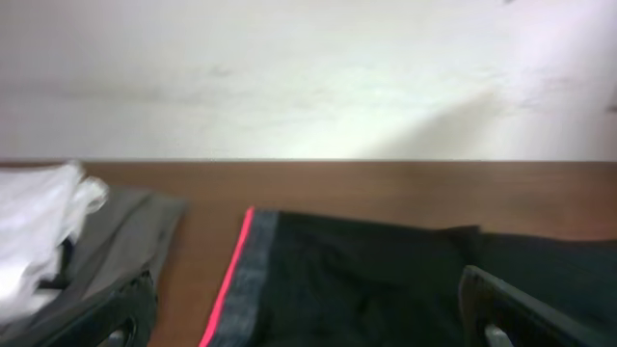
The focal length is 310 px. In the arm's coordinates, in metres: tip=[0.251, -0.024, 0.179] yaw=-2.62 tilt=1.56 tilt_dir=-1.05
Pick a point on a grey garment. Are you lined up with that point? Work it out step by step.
Grey garment: pixel (125, 240)
Spot straight below the gripper: below the image
Error right in the image ≈ -0.182 m
Error up in the image ≈ 0.190 m
Image right, in the arm's axes = (cos(yaw), sin(yaw)) = (cos(-2.62), sin(-2.62)) = (-0.867, -0.498)
Image up, in the arm's axes = (-sin(yaw), cos(yaw)) = (0.498, -0.867)
Move = error right × image right + error up × image up = -0.182 × (-0.867, -0.498) + 0.190 × (0.498, -0.867) = (0.252, -0.074) m
Target = tip + move = (0.251, -0.024) + (0.252, -0.074) = (0.503, -0.098) m
Distance to move = √(0.252² + (-0.074)²) = 0.263 m
Lined up (within 0.02 m)? 0.263 ≥ 0.02, so no
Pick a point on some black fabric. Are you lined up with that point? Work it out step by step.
Black fabric: pixel (361, 287)
Spot straight below the gripper: below the image
Error right in the image ≈ 0.074 m
Error up in the image ≈ 0.188 m
Image right, in the arm's axes = (cos(yaw), sin(yaw)) = (cos(-2.62), sin(-2.62)) = (-0.867, -0.498)
Image up, in the arm's axes = (-sin(yaw), cos(yaw)) = (0.498, -0.867)
Move = error right × image right + error up × image up = 0.074 × (-0.867, -0.498) + 0.188 × (0.498, -0.867) = (0.029, -0.200) m
Target = tip + move = (0.251, -0.024) + (0.029, -0.200) = (0.280, -0.224) m
Distance to move = √(0.029² + (-0.200)²) = 0.202 m
Lined up (within 0.02 m)? 0.202 ≥ 0.02, so no
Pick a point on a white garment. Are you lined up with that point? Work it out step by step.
White garment: pixel (48, 200)
Spot straight below the gripper: below the image
Error right in the image ≈ -0.245 m
Error up in the image ≈ 0.184 m
Image right, in the arm's axes = (cos(yaw), sin(yaw)) = (cos(-2.62), sin(-2.62)) = (-0.867, -0.498)
Image up, in the arm's axes = (-sin(yaw), cos(yaw)) = (0.498, -0.867)
Move = error right × image right + error up × image up = -0.245 × (-0.867, -0.498) + 0.184 × (0.498, -0.867) = (0.304, -0.038) m
Target = tip + move = (0.251, -0.024) + (0.304, -0.038) = (0.555, -0.062) m
Distance to move = √(0.304² + (-0.038)²) = 0.306 m
Lined up (within 0.02 m)? 0.306 ≥ 0.02, so no
